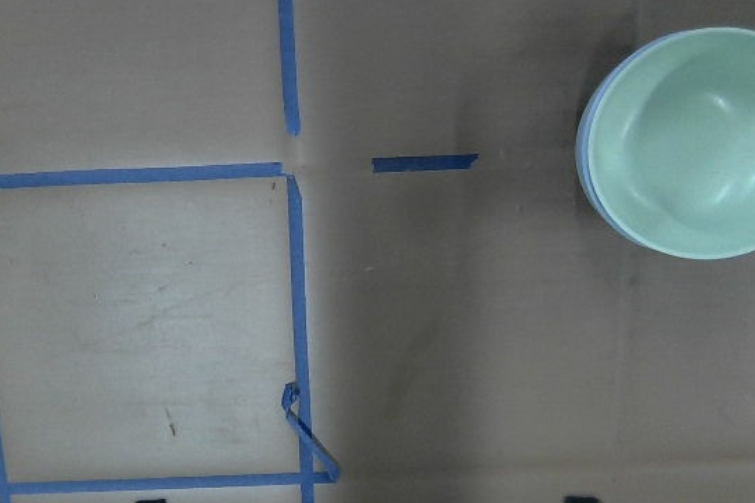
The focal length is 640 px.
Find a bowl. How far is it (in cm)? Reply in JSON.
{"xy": [668, 132], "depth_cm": 43.8}
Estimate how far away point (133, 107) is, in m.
0.45
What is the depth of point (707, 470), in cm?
49.9
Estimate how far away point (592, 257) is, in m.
0.47
